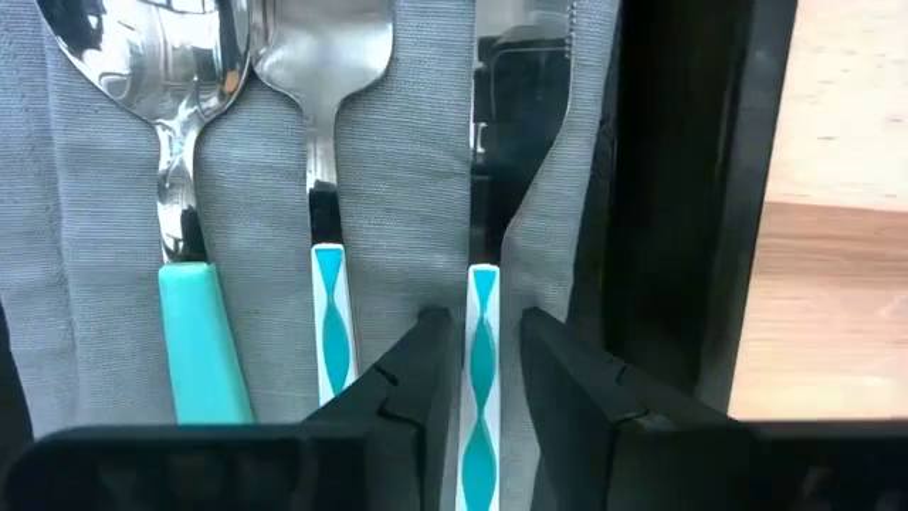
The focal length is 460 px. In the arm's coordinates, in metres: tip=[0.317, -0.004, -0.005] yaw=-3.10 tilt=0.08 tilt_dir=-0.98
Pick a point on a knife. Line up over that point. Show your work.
Knife: at (483, 372)
Going straight down, the gripper lands at: (494, 330)
Error right in the picture: about -0.003 m
Error up in the picture: about -0.007 m
Picture right, in the arm's axes = (cos(yaw), sin(yaw)) = (cos(-3.10), sin(-3.10)) = (-0.999, -0.042)
Picture up, in the arm's axes = (-sin(yaw), cos(yaw)) = (0.042, -0.999)
Move = error right * picture right + error up * picture up = -0.003 * (-0.999, -0.042) + (-0.007) * (0.042, -0.999) = (0.003, 0.007) m
Target = tip + move = (0.317, -0.004) + (0.003, 0.007) = (0.320, 0.003) m
Length of the move = sqrt(0.003^2 + 0.007^2) = 0.008 m
Lined up before moving (within 0.02 m)? 0.008 < 0.02, so yes
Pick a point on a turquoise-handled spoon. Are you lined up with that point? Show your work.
Turquoise-handled spoon: at (192, 327)
Going straight down, the gripper lands at: (494, 330)
Error right in the picture: about -0.067 m
Error up in the picture: about 0.004 m
Picture right, in the arm's axes = (cos(yaw), sin(yaw)) = (cos(-3.10), sin(-3.10)) = (-0.999, -0.042)
Picture up, in the arm's axes = (-sin(yaw), cos(yaw)) = (0.042, -0.999)
Move = error right * picture right + error up * picture up = -0.067 * (-0.999, -0.042) + 0.004 * (0.042, -0.999) = (0.067, -0.001) m
Target = tip + move = (0.317, -0.004) + (0.067, -0.001) = (0.384, -0.005) m
Length of the move = sqrt(0.067^2 + (-0.001)^2) = 0.067 m
Lined up (within 0.02 m)? 0.067 >= 0.02, so no
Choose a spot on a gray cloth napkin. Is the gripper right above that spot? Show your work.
Gray cloth napkin: at (405, 169)
Going straight down, the gripper lands at: (494, 330)
Error right in the picture: about -0.020 m
Error up in the picture: about 0.038 m
Picture right, in the arm's axes = (cos(yaw), sin(yaw)) = (cos(-3.10), sin(-3.10)) = (-0.999, -0.042)
Picture up, in the arm's axes = (-sin(yaw), cos(yaw)) = (0.042, -0.999)
Move = error right * picture right + error up * picture up = -0.020 * (-0.999, -0.042) + 0.038 * (0.042, -0.999) = (0.022, -0.037) m
Target = tip + move = (0.317, -0.004) + (0.022, -0.037) = (0.339, -0.041) m
Length of the move = sqrt(0.022^2 + (-0.037)^2) = 0.043 m
Lined up (within 0.02 m)? 0.043 >= 0.02, so no
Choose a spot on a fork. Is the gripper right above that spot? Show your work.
Fork: at (327, 297)
Going straight down, the gripper lands at: (494, 330)
Error right in the picture: about -0.037 m
Error up in the picture: about 0.012 m
Picture right, in the arm's axes = (cos(yaw), sin(yaw)) = (cos(-3.10), sin(-3.10)) = (-0.999, -0.042)
Picture up, in the arm's axes = (-sin(yaw), cos(yaw)) = (0.042, -0.999)
Move = error right * picture right + error up * picture up = -0.037 * (-0.999, -0.042) + 0.012 * (0.042, -0.999) = (0.037, -0.010) m
Target = tip + move = (0.317, -0.004) + (0.037, -0.010) = (0.354, -0.014) m
Length of the move = sqrt(0.037^2 + (-0.010)^2) = 0.038 m
Lined up (within 0.02 m)? 0.038 >= 0.02, so no
